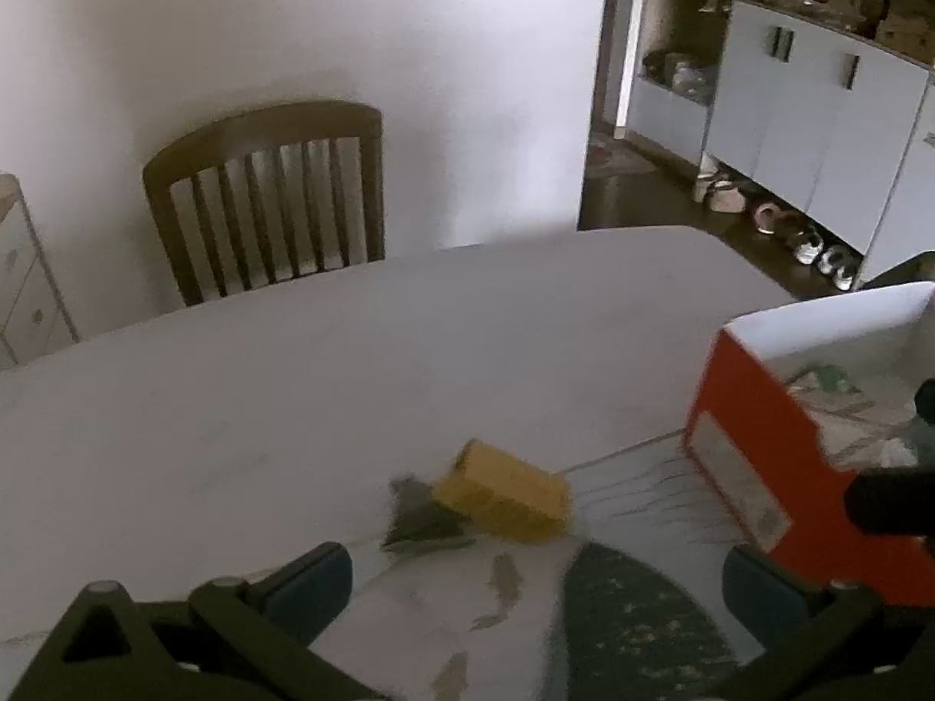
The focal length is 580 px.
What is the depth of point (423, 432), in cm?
39.1
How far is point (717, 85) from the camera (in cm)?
216.0
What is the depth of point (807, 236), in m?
2.060
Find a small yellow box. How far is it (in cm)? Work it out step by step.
Pixel: (508, 496)
Edges: (450, 471), (567, 522)
Size in the image = √((567 − 450)² + (522 − 471)²) = 128 px
Physical size ≈ 7.1 cm
Depth = focal length × physical size ÷ size in the image = 580 × 7.1 ÷ 128 = 32.2 cm
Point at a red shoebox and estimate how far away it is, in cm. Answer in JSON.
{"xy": [752, 437], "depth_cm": 32.5}
